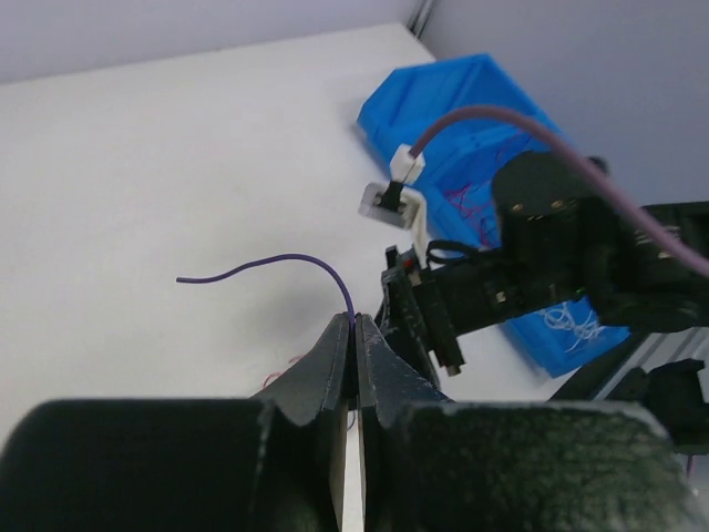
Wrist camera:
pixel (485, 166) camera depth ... 64.5 cm
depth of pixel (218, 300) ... 48.3 cm
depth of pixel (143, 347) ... 43.6 cm
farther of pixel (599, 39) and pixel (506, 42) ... pixel (506, 42)
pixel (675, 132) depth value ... 63.9 cm
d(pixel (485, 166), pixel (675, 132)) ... 28.7 cm
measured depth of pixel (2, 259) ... 43.7 cm
